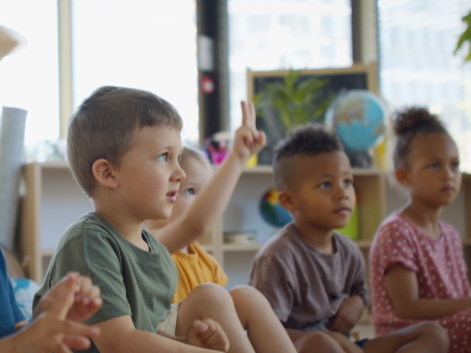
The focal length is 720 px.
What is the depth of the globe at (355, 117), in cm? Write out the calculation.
Edges: (355, 89), (355, 152)
True size ≈ 27.6 cm
Size in pixels = 152 − 89 = 63 px
Depth = focal length × true size / size in pixels = 720 × 27.6 / 63 = 315.4 cm
